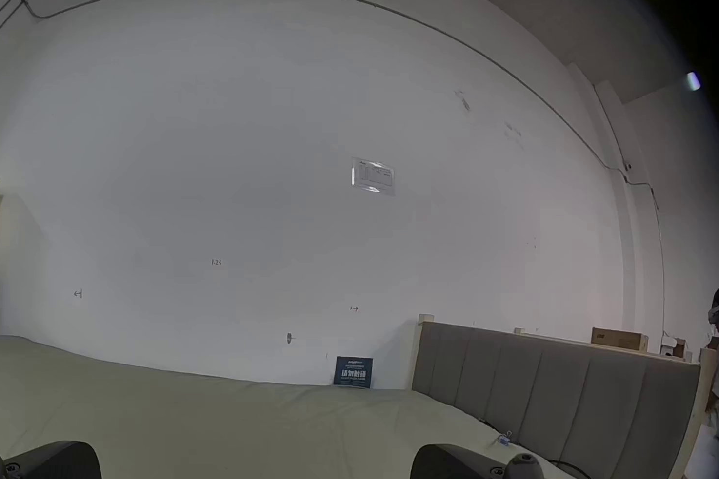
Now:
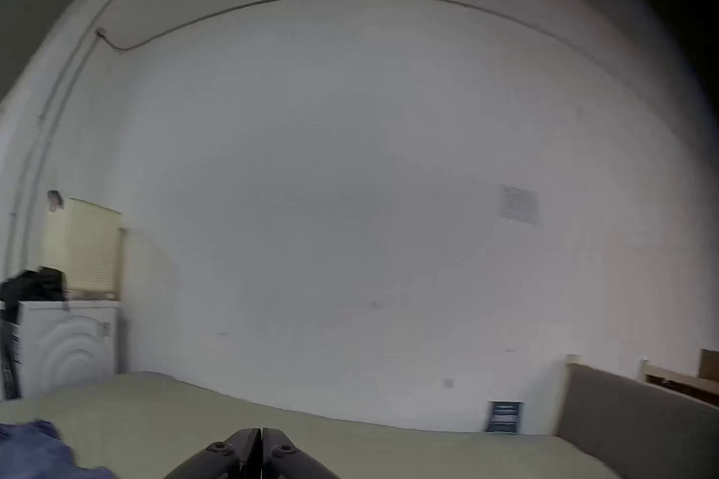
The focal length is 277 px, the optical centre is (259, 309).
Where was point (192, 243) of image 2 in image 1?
[56, 206]
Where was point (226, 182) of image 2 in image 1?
[93, 149]
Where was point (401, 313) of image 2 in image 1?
[240, 271]
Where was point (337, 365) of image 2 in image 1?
[179, 320]
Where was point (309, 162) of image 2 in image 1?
[170, 133]
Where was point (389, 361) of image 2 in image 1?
[228, 316]
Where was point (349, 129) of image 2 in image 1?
[213, 105]
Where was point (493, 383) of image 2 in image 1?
[336, 339]
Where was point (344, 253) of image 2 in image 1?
[189, 215]
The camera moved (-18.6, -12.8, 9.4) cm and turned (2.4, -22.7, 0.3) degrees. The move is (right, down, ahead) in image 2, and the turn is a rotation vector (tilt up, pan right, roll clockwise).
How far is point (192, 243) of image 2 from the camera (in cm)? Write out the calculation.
Same point in image 1: (56, 206)
Lens distortion: too large to triangulate
Depth ≈ 129.5 cm
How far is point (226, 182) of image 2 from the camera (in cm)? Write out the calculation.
Same point in image 1: (93, 149)
Lens distortion: too large to triangulate
Depth ≈ 123.2 cm
